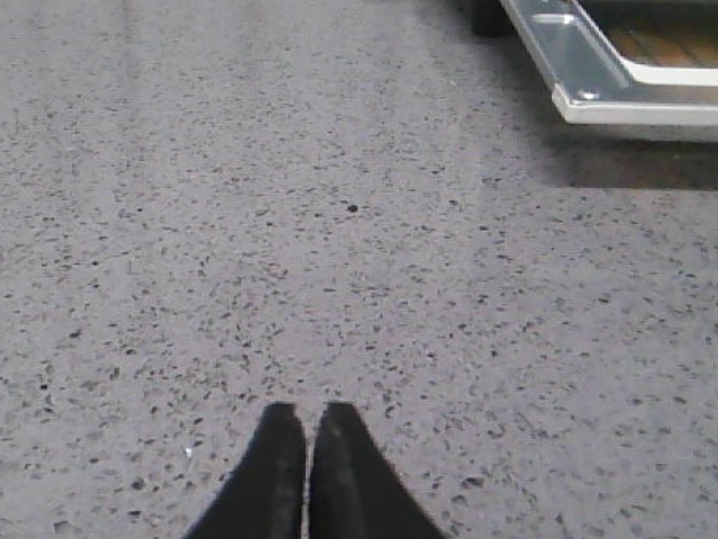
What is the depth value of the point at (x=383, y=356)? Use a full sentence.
The estimated depth of the point at (x=383, y=356) from the camera is 20.3 centimeters.

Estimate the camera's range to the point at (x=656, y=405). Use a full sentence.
The camera is separated from the point at (x=656, y=405) by 19.5 centimeters.

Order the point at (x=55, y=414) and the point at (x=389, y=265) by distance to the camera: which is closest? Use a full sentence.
Comparing how far the point at (x=55, y=414) and the point at (x=389, y=265) are from the camera, the nearer is the point at (x=55, y=414).

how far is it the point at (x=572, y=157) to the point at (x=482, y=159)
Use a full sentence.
A string stretched from the point at (x=572, y=157) to the point at (x=482, y=159) would measure 3.5 centimeters.

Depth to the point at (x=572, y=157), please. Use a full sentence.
From the lens, the point at (x=572, y=157) is about 30.2 centimeters away.

